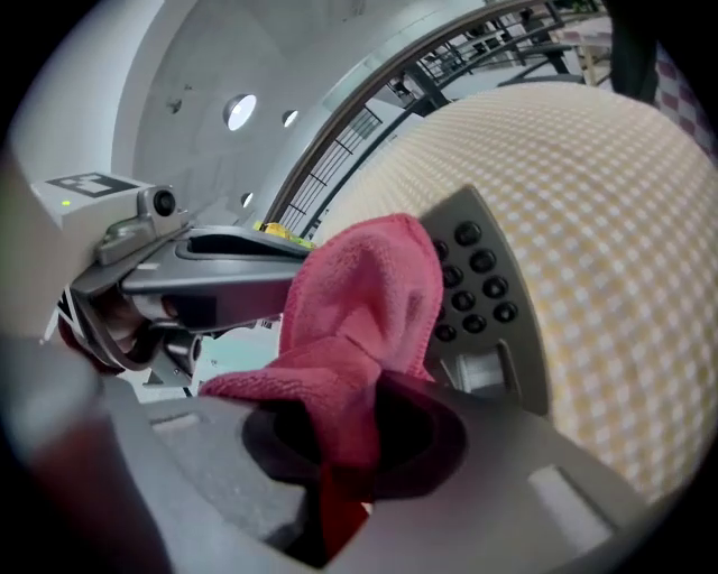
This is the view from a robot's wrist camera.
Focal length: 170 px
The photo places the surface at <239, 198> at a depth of 4.99 metres.
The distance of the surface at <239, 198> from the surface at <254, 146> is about 1.94 metres.
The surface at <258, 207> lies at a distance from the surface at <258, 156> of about 2.41 metres.
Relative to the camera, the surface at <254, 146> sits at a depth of 3.93 metres.
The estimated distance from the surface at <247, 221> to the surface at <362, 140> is 5.72 metres.
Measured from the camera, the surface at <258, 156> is 4.40 metres away.
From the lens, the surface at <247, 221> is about 6.14 metres away.
